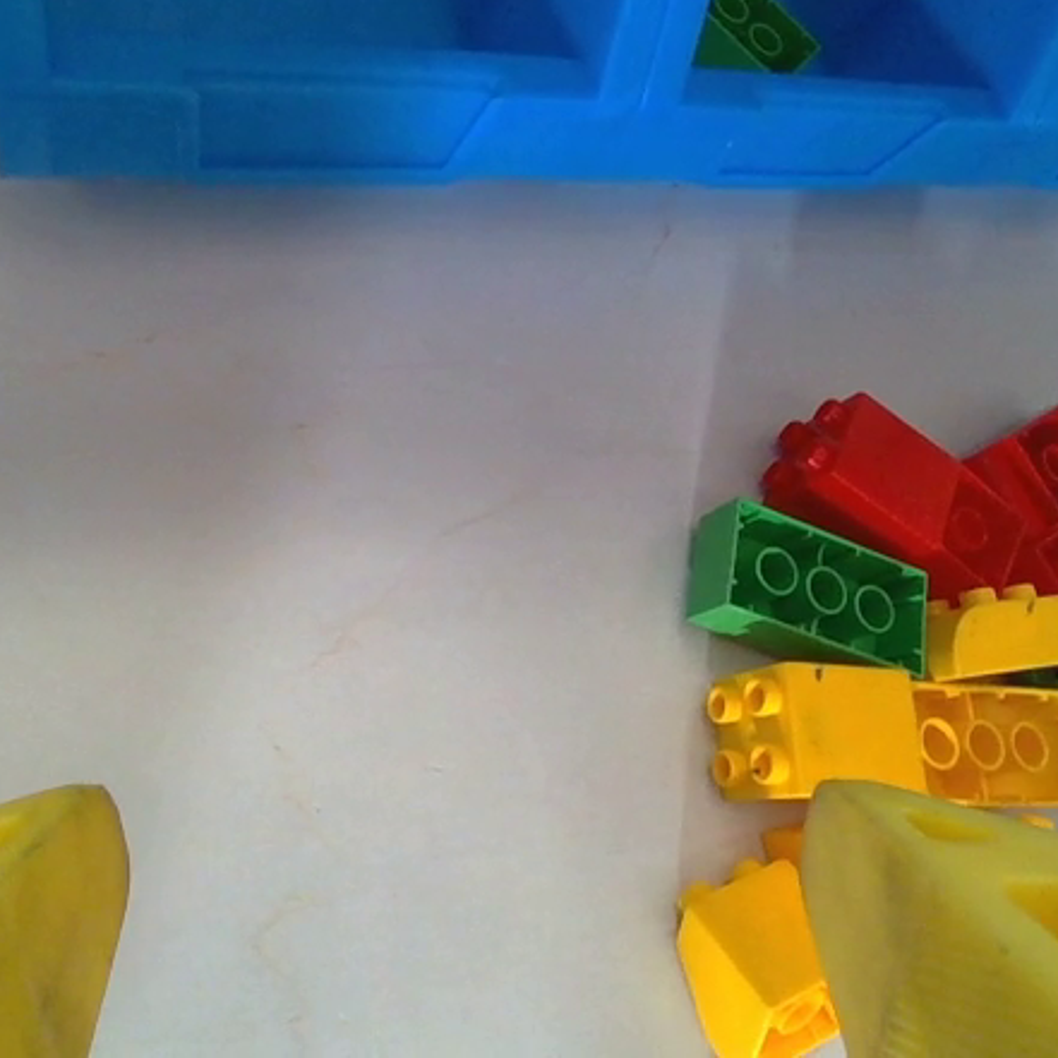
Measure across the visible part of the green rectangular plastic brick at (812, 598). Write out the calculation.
True size ≈ 6.8 cm
Endpoints: (692, 550), (921, 642)
Size in the image = √((921 - 692)² + (642 - 550)²) = 247 px
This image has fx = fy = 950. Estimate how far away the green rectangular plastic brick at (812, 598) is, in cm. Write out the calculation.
Depth = focal length · true size / size in the image = 950 · 6.8 / 247 = 26.2 cm
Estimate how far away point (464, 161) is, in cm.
24.7
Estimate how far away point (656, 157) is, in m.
0.265
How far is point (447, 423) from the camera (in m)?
0.256
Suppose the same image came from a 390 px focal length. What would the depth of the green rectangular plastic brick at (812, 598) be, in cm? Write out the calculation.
Depth = focal length · true size / size in the image = 390 · 6.8 / 247 = 10.7 cm
